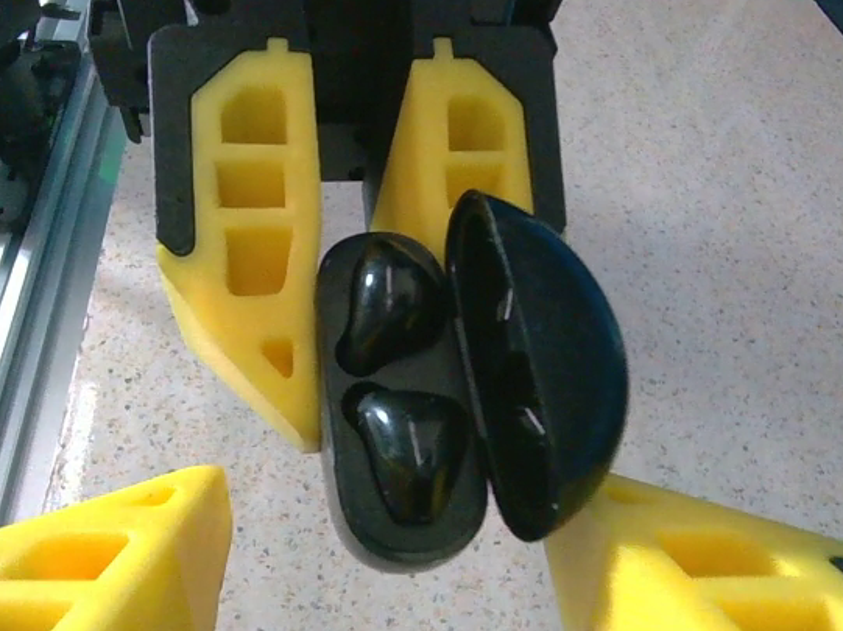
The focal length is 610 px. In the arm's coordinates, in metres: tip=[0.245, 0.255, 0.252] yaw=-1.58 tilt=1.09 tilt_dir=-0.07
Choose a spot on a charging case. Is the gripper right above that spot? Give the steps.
Charging case: at (405, 544)
Where the gripper would land: (385, 496)
Gap right in the image ≈ 0.001 m
Gap up in the image ≈ -0.009 m
Image right, in the arm's axes = (cos(yaw), sin(yaw)) = (cos(-1.58), sin(-1.58)) = (-0.009, -1.000)
Image up, in the arm's axes = (-sin(yaw), cos(yaw)) = (1.000, -0.009)
Move = gap right * image right + gap up * image up = 0.001 * (-0.009, -1.000) + (-0.009) * (1.000, -0.009) = (-0.009, -0.001) m
Goal = tip + move = (0.245, 0.255) + (-0.009, -0.001) = (0.236, 0.254) m
Length of the move = sqrt((-0.009)^2 + (-0.001)^2) = 0.009 m
Lined up (within 0.02 m)? 0.009 < 0.02, so yes
